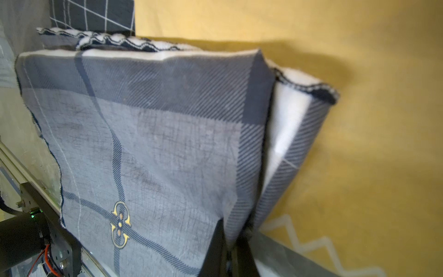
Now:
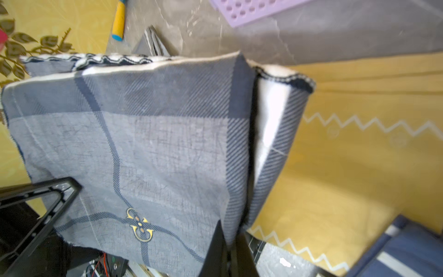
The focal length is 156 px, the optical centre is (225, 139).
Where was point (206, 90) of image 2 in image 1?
moved
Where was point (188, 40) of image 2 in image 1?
out of view
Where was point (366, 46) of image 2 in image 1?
out of view
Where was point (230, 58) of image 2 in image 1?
moved
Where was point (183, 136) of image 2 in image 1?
moved
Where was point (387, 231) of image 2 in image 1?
out of view
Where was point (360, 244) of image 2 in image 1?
out of view
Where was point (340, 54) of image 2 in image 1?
out of view
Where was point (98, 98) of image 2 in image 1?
moved
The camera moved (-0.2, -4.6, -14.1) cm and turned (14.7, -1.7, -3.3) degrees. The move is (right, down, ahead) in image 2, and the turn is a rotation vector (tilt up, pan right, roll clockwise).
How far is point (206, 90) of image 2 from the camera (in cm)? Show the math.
Match in image 1: it moved, so can't triangulate
Depth ≈ 6.2 cm
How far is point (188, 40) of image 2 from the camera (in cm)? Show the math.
Match in image 1: out of view, so can't triangulate
Depth ≈ 31.7 cm
